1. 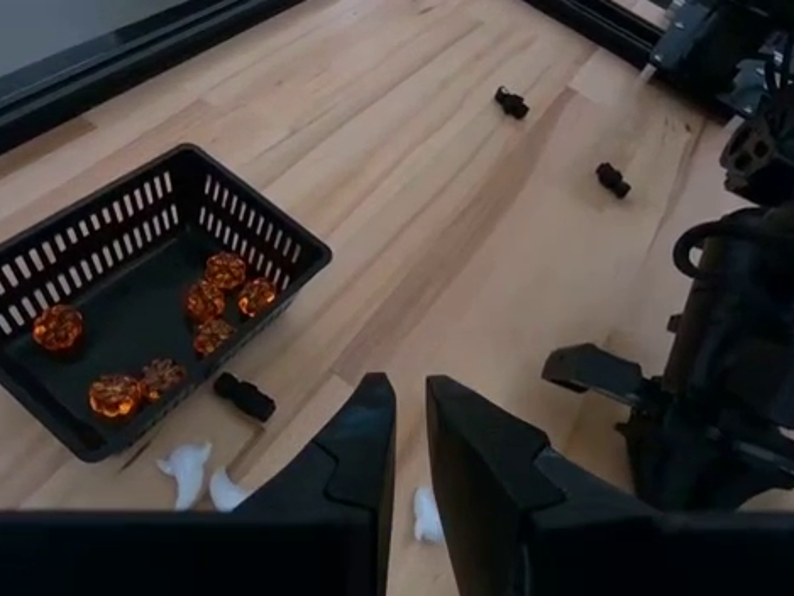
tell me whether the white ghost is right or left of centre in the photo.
left
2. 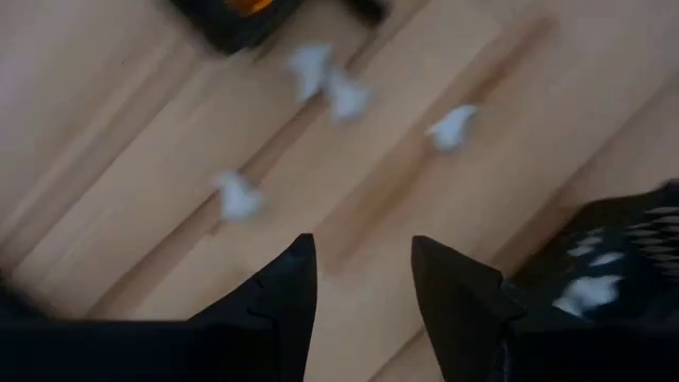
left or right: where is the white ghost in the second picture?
right
